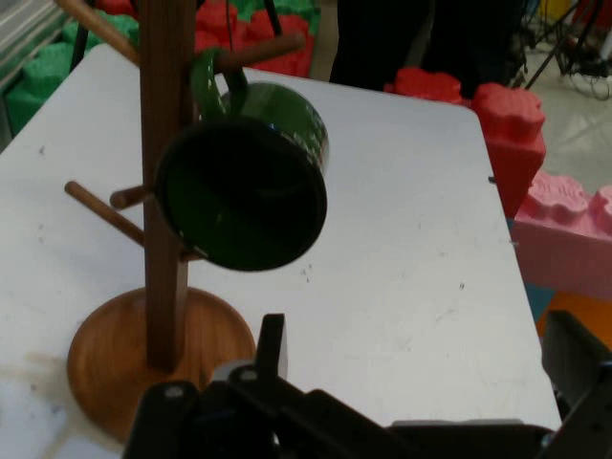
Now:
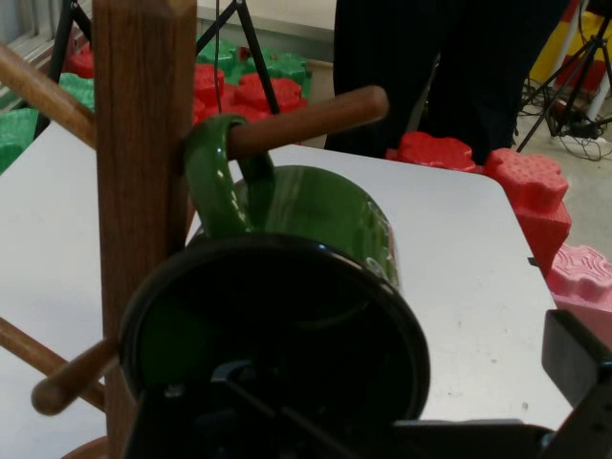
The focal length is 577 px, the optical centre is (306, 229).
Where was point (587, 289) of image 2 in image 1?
[560, 214]
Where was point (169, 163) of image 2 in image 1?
[181, 75]
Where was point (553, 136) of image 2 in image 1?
[563, 74]
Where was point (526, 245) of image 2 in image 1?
[489, 166]
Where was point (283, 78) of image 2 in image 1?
[292, 15]
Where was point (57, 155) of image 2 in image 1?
[91, 82]
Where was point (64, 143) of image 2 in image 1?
[96, 73]
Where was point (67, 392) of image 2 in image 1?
[128, 199]
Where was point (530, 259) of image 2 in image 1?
[490, 178]
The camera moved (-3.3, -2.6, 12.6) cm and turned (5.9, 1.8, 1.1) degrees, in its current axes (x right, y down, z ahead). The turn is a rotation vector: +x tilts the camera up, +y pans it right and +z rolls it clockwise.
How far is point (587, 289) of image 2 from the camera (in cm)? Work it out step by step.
Match in image 1: (560, 214)
Lens distortion: small
Corrected for the turn = (560, 214) rotated by (-5.9, -1.8, -1.1) degrees = (539, 269)
Shift in x = 539 - 587 = -48 px
Pixels from centre = 539 - 306 = 233 px
Depth = (focal length × move right - pixels from centre × move ahead) / shift = (577 × (-3.3) - 233 × 12.6) / (-48) = (-1904.1 - 2935.8) / (-48) = -4839.9 / (-48) = 100.8 cm
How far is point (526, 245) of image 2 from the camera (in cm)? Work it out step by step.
Match in image 1: (489, 166)
Lens distortion: small
Corrected for the turn = (489, 166) rotated by (-5.9, -1.8, -1.1) degrees = (468, 223)
Shift in x = 468 - 526 = -58 px
Pixels from centre = 468 - 306 = 162 px
Depth = (focal length × move right - pixels from centre × move ahead) / shift = (577 × (-3.3) - 162 × 12.6) / (-58) = (-1904.1 - 2041.2) / (-58) = -3945.3 / (-58) = 68.0 cm
